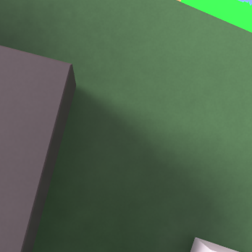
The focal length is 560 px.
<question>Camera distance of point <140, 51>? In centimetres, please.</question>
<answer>18.4 centimetres</answer>
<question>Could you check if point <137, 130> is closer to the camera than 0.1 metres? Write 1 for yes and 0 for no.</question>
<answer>0</answer>
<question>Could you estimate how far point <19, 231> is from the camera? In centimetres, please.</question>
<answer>13.2 centimetres</answer>
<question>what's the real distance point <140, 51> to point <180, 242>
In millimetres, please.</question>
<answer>63 millimetres</answer>
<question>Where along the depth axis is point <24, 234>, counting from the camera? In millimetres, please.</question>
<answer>132 millimetres</answer>
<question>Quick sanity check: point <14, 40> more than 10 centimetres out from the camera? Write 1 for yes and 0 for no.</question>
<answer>1</answer>
